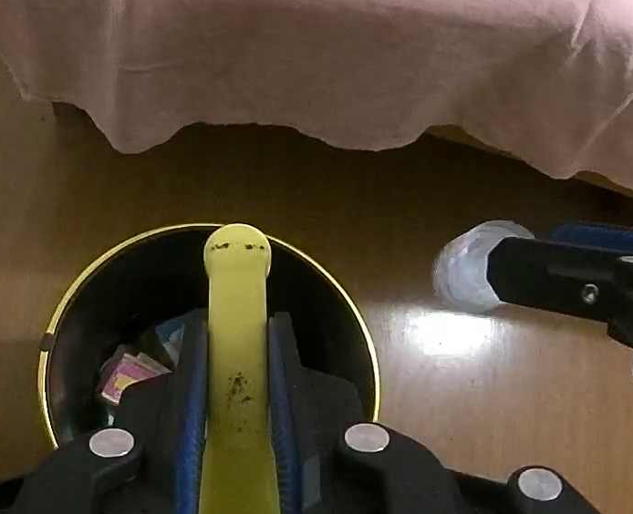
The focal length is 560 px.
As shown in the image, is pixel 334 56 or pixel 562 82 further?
pixel 562 82

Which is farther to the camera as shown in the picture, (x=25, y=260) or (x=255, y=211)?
(x=255, y=211)

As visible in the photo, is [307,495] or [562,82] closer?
[307,495]

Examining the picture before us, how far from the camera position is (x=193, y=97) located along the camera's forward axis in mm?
433

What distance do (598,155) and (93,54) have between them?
52.0 centimetres

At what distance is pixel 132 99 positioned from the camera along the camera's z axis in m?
0.412

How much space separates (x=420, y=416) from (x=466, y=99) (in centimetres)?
39.3

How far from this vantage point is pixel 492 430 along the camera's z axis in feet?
2.332

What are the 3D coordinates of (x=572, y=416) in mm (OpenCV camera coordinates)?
(388, 243, 759)

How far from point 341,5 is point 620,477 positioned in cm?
81.7

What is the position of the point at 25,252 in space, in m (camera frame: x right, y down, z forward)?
(-0.332, 0.001, 0.586)

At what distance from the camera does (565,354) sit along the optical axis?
790 millimetres

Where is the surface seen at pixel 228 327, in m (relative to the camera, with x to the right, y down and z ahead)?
(-0.019, 0.015, 0.120)

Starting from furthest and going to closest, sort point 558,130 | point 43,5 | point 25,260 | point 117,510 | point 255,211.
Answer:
1. point 255,211
2. point 25,260
3. point 558,130
4. point 43,5
5. point 117,510

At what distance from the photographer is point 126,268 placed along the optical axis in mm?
415

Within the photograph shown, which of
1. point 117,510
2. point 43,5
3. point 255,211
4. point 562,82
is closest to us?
point 117,510

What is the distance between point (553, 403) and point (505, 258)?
0.705 metres

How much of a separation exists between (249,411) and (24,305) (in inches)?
21.72

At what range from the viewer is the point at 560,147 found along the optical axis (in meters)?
0.537

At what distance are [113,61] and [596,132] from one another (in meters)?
0.455

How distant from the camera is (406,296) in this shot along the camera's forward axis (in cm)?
73.1

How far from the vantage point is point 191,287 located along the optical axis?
520 mm

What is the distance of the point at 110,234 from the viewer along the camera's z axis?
62.8cm
